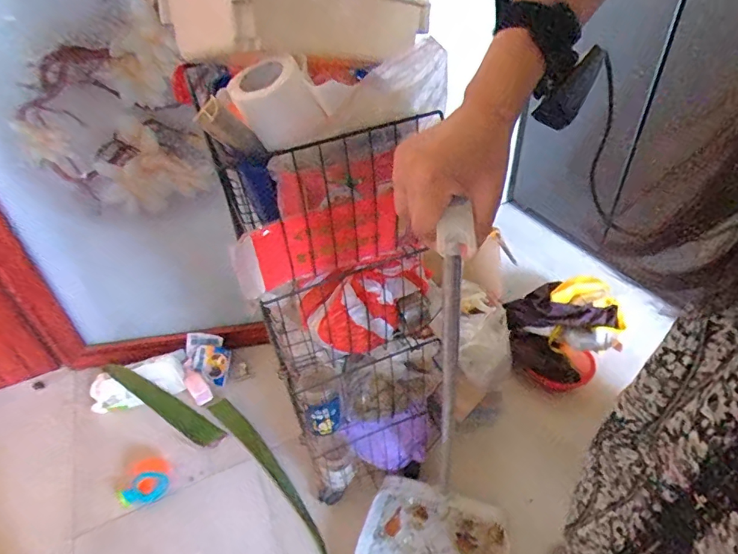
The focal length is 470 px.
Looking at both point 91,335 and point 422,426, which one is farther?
point 91,335

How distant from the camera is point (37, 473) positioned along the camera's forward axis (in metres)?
1.119

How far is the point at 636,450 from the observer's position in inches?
21.58

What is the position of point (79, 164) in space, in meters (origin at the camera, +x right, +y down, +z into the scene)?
(-0.688, -0.266, 1.109)

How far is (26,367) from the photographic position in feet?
5.390

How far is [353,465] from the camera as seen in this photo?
3.068ft

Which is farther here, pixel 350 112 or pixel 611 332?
pixel 611 332

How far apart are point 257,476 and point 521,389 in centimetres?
68.4

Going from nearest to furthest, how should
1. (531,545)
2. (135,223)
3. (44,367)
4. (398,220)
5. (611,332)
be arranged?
(398,220) < (531,545) < (611,332) < (135,223) < (44,367)

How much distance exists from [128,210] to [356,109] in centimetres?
88.4

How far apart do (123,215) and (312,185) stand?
902 millimetres

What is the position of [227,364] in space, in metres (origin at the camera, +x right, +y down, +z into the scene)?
(-0.395, 0.243, 1.306)

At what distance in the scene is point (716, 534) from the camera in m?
0.411

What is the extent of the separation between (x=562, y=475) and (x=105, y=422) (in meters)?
1.123

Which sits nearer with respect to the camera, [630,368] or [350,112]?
[350,112]

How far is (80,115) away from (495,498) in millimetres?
1243

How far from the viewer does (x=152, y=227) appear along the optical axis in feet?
4.463

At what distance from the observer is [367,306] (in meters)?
0.665

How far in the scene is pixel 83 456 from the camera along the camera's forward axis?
3.758 feet

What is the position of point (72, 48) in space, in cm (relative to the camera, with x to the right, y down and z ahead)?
(-55.4, -42.7, 87.4)

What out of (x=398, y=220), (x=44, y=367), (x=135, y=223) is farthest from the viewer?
(x=44, y=367)

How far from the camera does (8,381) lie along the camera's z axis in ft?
5.324

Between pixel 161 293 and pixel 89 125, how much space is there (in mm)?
700
